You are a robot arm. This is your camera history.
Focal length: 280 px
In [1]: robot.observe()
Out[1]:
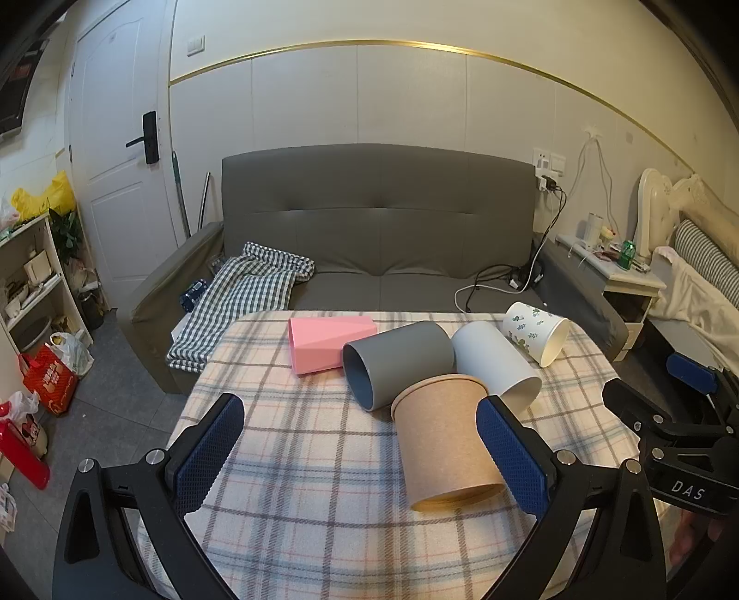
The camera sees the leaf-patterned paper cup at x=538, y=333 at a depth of 305 mm.
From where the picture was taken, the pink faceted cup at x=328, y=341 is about 295 mm away.
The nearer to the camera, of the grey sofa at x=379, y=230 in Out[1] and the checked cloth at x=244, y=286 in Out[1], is the checked cloth.
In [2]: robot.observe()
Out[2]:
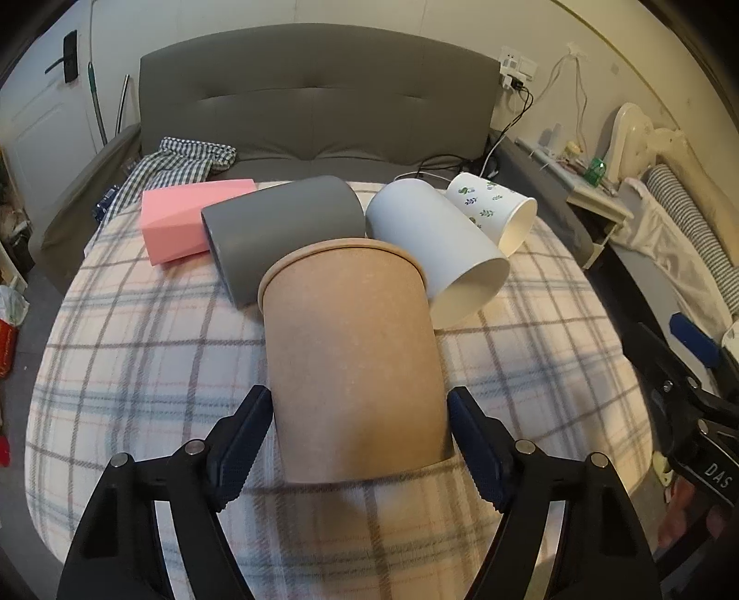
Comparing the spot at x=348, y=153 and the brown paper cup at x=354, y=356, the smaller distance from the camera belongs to the brown paper cup at x=354, y=356.
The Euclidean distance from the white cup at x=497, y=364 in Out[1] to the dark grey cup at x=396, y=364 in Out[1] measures 98 mm.
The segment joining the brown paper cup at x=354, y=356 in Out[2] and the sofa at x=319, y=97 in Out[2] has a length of 834 mm.
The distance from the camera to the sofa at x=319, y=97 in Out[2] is 626 mm.
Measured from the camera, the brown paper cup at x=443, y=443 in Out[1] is 170 mm away.
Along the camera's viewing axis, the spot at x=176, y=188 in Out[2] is 171 mm out.
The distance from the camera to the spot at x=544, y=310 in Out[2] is 229 mm.
